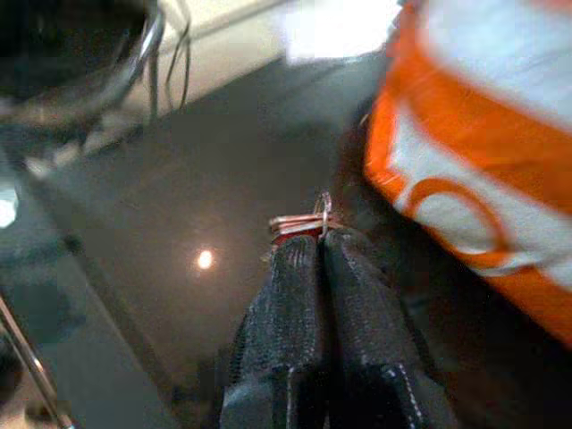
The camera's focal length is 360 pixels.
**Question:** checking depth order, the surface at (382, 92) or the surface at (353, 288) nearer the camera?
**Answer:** the surface at (353, 288)

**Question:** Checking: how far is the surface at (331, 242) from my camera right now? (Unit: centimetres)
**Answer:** 9 centimetres

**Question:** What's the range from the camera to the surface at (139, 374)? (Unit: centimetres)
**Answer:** 17 centimetres

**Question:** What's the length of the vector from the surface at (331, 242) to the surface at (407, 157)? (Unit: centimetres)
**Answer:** 12 centimetres

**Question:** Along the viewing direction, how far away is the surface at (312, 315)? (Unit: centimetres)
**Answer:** 6 centimetres

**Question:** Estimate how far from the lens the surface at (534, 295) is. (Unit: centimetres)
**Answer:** 17 centimetres

